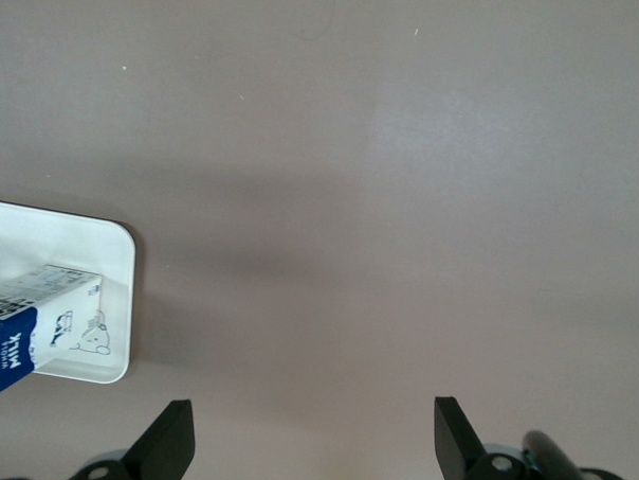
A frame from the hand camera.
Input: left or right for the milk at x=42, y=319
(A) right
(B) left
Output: B
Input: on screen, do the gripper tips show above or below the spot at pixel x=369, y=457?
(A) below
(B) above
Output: B
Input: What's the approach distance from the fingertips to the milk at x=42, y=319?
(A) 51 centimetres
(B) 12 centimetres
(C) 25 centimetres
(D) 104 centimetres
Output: C
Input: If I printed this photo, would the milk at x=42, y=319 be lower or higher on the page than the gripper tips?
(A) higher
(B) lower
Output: A
